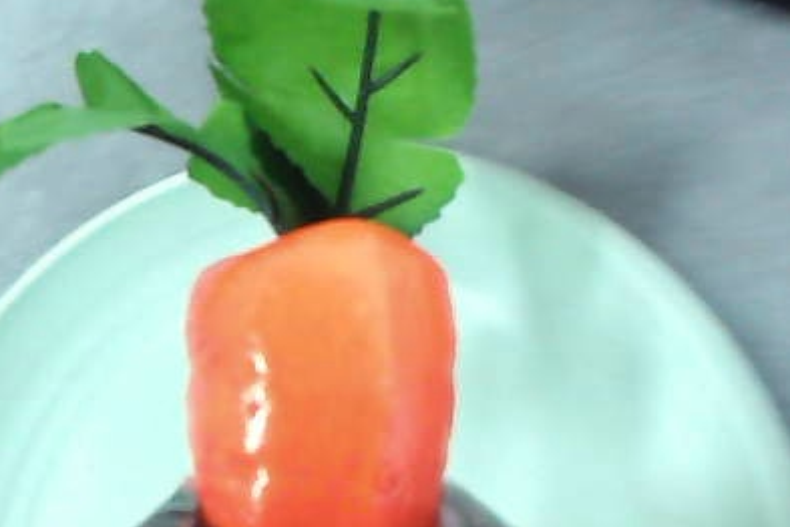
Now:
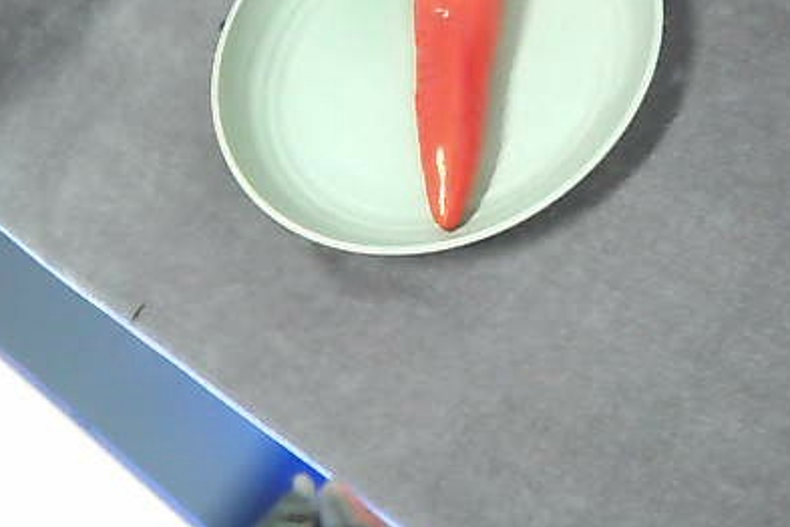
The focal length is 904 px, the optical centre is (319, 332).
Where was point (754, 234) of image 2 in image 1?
out of view
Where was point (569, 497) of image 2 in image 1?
out of view
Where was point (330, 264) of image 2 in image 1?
out of view
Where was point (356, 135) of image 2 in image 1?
out of view
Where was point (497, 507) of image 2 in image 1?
out of view
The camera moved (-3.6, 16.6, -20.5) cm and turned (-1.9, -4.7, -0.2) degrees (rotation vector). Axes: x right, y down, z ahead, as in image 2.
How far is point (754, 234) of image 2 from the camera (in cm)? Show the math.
In image 1: out of view, so can't triangulate
Depth by eye ≈ 34.4 cm
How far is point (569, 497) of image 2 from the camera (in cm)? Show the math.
In image 1: out of view, so can't triangulate
Depth by eye ≈ 33.7 cm
